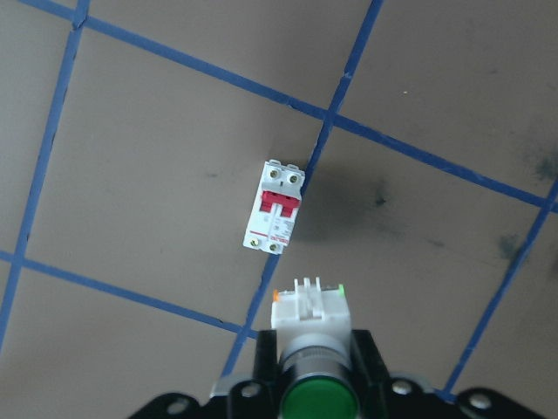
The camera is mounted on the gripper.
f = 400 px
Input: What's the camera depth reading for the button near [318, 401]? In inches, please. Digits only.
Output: 5.1
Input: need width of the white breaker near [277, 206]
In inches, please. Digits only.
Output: 1.5
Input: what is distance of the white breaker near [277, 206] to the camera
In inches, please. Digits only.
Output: 14.0
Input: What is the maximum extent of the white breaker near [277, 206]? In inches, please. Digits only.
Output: 3.2
